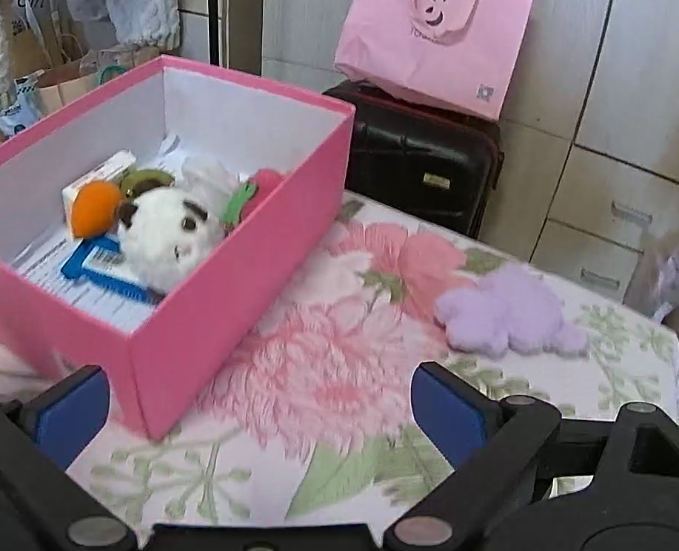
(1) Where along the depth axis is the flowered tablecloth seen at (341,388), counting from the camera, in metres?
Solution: Approximately 0.375 m.
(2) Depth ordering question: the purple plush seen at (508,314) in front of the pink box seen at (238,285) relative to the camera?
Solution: No.
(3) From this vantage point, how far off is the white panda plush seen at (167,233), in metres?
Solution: Approximately 0.344 m.
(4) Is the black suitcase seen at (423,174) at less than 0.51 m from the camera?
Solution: No.
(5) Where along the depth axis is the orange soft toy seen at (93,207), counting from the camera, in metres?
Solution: Approximately 0.394 m.
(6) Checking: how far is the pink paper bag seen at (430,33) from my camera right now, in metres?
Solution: Approximately 0.889 m.
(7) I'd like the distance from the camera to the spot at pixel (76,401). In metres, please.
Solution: Approximately 0.107 m.
